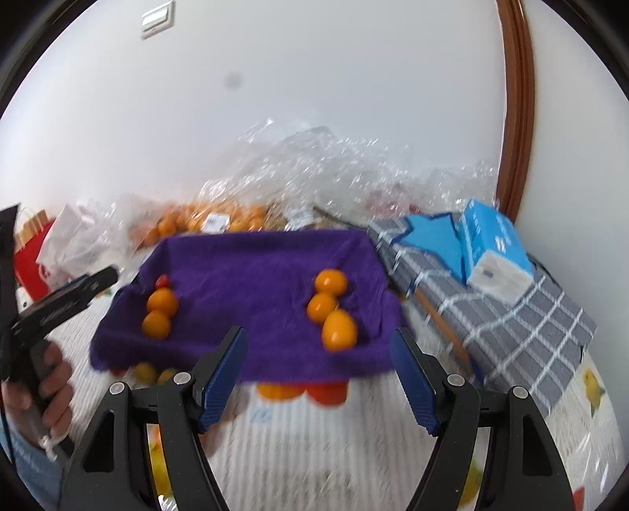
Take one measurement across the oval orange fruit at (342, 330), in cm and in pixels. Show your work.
Actual size: about 3.2 cm
Endpoints: (322, 330), (357, 330)
Apparent size = 357 - 322 = 35 px
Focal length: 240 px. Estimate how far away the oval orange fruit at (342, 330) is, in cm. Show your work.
Depth = focal length * actual size / apparent size = 240 * 3.2 / 35 = 21.9 cm
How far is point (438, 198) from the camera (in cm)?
43.0
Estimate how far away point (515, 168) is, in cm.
39.6
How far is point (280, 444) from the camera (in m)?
0.154
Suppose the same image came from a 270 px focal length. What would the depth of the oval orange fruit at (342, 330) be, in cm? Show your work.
Depth = focal length * actual size / apparent size = 270 * 3.2 / 35 = 24.7 cm
